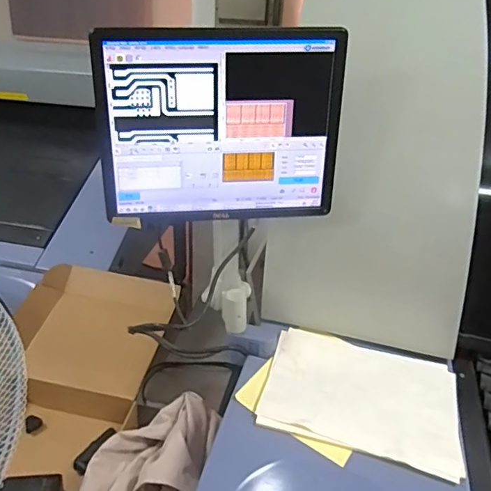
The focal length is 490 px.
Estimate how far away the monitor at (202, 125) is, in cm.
75.5
